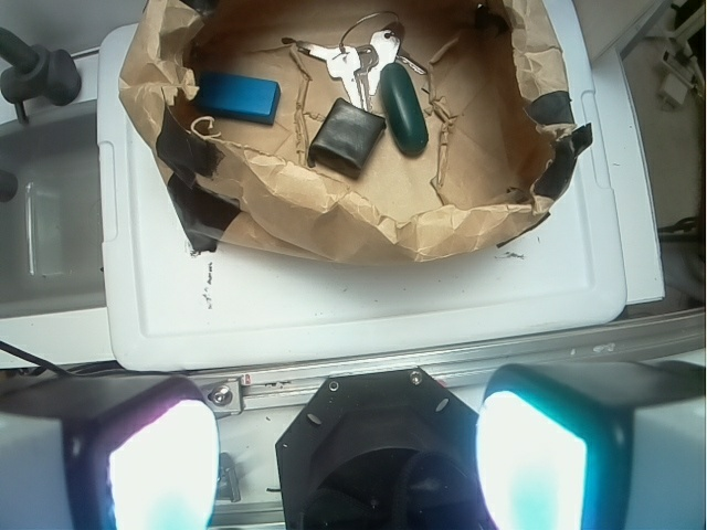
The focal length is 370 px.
Query: Compute the depth of the black square pouch @ (348, 135) in camera coordinates. Use a full sentence.
Result: The photo places the black square pouch @ (348, 135) at a depth of 272 mm.
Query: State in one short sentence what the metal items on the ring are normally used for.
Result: They are normally used for opening locks.
Query: Depth to the plastic pickle @ (403, 107), please. Use a full sentence.
Result: From the look of it, the plastic pickle @ (403, 107) is 271 mm from the camera.
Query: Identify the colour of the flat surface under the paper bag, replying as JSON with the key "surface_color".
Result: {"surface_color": "white"}
Query: How far does the black square pouch @ (348, 135) sit from pixel (440, 195)? Use a full sentence.
Result: The distance separating pixel (440, 195) and the black square pouch @ (348, 135) is roughly 85 mm.
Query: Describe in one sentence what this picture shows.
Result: A robot's or hand-held gripper with two brightly glowing fingers is positioned near an open brown paper bag holding a blue block, a small black pouch, a dark green rounded object and a bunch of keys.
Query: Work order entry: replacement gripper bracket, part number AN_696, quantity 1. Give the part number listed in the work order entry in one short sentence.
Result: The part number is AN_696.
Query: Estimate the distance between the camera and pixel (440, 195). Tell me briefly.
Result: Pixel (440, 195) appears at a camera distance of 285 mm.
